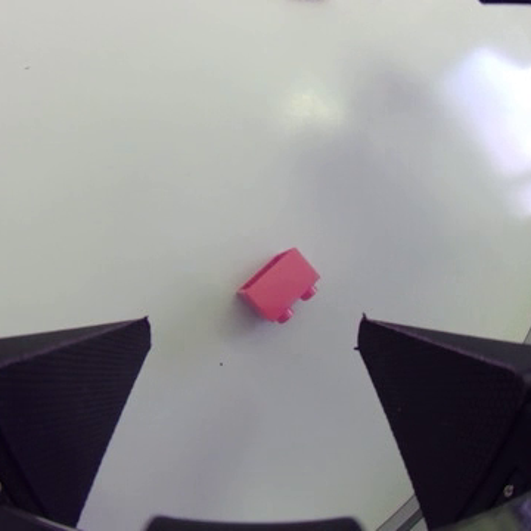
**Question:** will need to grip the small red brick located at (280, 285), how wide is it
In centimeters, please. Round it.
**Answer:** 2 cm

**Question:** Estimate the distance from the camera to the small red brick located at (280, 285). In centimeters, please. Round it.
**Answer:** 15 cm

